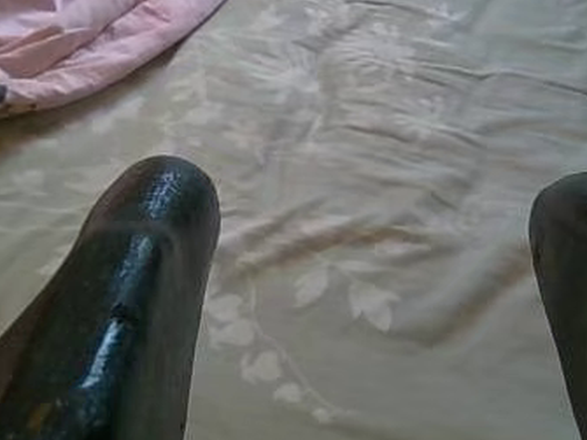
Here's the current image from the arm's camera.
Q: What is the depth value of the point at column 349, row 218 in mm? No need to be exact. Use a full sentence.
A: The point at column 349, row 218 appears at a camera distance of 515 mm.
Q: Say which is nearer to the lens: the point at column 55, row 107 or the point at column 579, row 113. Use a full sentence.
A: Between the point at column 55, row 107 and the point at column 579, row 113, the one closer to the camera is the point at column 55, row 107.
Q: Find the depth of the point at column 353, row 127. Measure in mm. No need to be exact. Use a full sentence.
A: The estimated depth of the point at column 353, row 127 from the camera is 586 mm.
